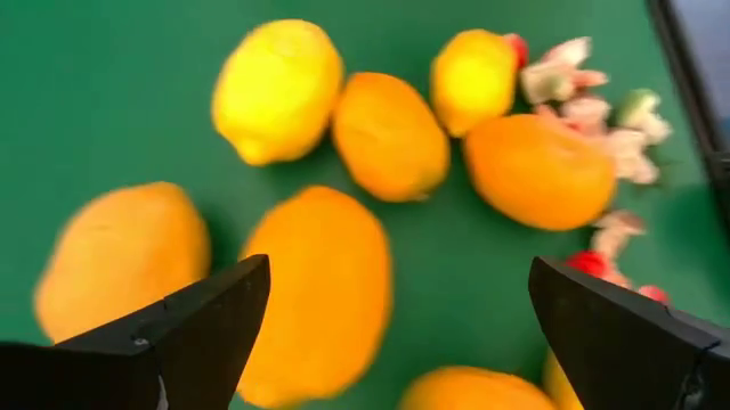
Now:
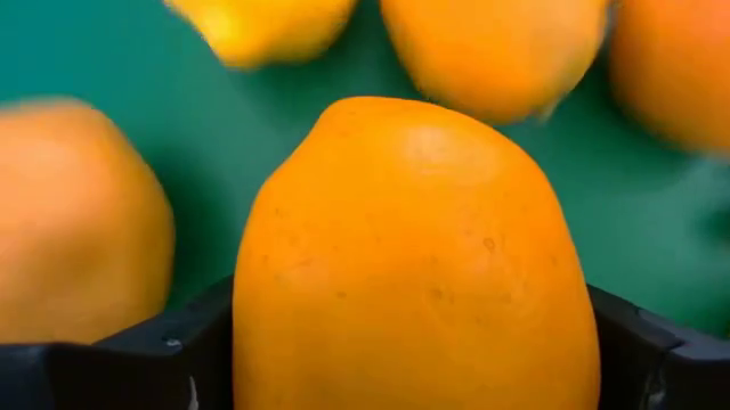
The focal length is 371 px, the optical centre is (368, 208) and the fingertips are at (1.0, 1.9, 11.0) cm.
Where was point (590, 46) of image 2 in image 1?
[437, 169]
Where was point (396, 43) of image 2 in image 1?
[339, 157]
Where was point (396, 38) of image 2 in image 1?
[338, 154]
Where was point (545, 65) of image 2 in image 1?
[405, 179]
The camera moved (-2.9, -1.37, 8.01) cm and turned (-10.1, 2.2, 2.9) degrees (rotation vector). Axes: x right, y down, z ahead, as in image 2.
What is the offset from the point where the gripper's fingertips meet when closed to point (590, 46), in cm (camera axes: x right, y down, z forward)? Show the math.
Match in image 1: (437, 169)
Lens distortion: small
Without the rotation = (437, 169) rotated by (10.1, -2.2, -2.9) degrees = (421, 98)
Disparity in x = 421 − 590 = -169 px
Pixels from centre = 421 − 368 = 53 px
Depth = (focal length × move right − pixels from centre × move ahead) / disparity = (371 × (-2.9) − 53 × 8.01) / (-169) = (-1075.9 − 424.53) / (-169) = -1500.43 / (-169) = 8.9 cm
Right of the camera ≈ 5.4 cm
Down from the camera ≈ -4.0 cm
From the fingertips = (right, down, depth) − fingertips = (5.4, -4.0, 8.9) − (1.0, 1.9, 11.0) = (4.4, -5.9, -2.1) cm
Between the fingers? no
